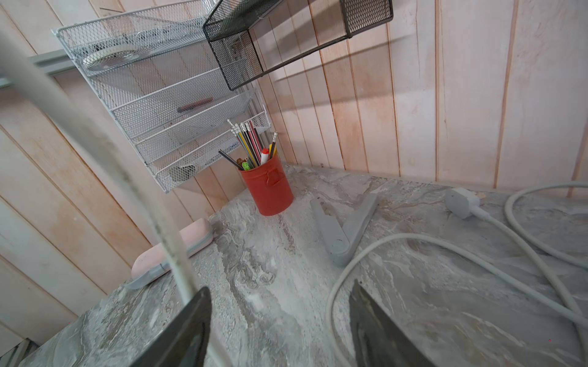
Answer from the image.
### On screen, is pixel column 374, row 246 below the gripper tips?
no

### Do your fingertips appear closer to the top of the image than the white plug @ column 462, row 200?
no

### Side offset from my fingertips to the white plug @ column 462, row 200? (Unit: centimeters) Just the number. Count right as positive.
24.0

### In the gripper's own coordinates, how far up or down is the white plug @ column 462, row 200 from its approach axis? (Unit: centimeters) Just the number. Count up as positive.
-5.7

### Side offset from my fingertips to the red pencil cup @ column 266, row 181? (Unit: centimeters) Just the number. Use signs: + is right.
-3.7

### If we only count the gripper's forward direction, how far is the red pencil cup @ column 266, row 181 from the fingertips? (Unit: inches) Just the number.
12.8

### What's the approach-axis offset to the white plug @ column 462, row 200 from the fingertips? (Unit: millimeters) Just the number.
174

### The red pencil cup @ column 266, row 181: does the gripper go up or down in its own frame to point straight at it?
down

